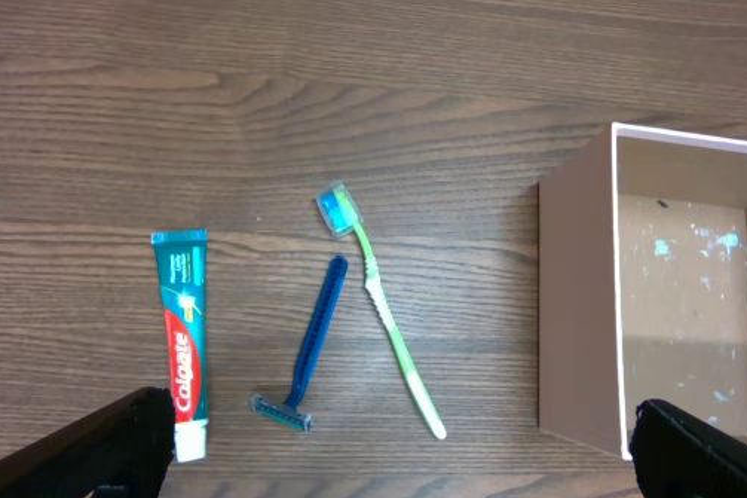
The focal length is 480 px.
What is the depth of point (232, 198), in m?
0.341
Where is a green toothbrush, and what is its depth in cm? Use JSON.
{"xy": [334, 201], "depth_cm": 33.8}
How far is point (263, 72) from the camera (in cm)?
36.6
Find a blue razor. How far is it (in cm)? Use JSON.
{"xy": [282, 412], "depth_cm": 30.9}
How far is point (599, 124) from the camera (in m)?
0.400
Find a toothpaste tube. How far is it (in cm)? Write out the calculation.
Location: (180, 246)
Edge pixels: (179, 232), (181, 461)
Size in the image = √((181 - 179)² + (461 - 232)²) = 229 px
Actual size ≈ 14.3 cm
Depth = focal length × actual size / size in the image = 480 × 14.3 / 229 = 30.0 cm
